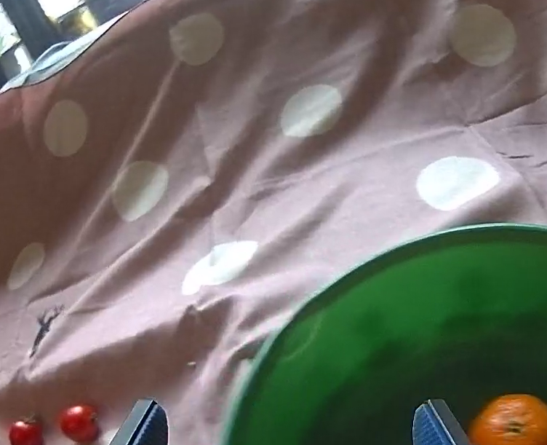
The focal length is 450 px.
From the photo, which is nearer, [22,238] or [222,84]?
[222,84]

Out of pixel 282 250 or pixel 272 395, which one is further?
pixel 282 250

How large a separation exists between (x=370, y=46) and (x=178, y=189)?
25.2 cm

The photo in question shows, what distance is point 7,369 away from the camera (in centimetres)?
37.6

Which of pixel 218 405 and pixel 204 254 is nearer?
pixel 218 405

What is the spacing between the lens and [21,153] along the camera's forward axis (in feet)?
1.743

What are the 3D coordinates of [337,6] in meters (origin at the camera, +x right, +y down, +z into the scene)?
(0.069, -0.249, 0.469)

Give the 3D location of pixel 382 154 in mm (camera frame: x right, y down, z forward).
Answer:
(98, -63, 395)

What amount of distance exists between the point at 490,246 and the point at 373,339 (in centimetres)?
7.5

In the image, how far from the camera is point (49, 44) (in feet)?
3.343

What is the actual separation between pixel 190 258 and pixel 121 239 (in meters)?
0.105

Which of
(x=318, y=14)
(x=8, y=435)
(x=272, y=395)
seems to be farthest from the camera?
(x=318, y=14)

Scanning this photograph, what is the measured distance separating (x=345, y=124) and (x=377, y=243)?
0.532 feet

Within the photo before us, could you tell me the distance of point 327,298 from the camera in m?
0.199

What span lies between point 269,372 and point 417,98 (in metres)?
0.337

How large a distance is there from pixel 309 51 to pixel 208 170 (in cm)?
17.6

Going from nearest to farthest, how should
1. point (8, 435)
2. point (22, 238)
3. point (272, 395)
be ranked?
1. point (272, 395)
2. point (8, 435)
3. point (22, 238)

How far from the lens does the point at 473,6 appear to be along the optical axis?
0.397 meters

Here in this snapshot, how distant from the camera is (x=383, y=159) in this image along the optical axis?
391mm

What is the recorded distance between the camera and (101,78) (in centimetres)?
51.8

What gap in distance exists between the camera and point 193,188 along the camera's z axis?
17.08 inches

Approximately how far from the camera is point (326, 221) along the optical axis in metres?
0.355

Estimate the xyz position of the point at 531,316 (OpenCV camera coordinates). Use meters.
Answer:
(0.133, 0.045, 0.201)
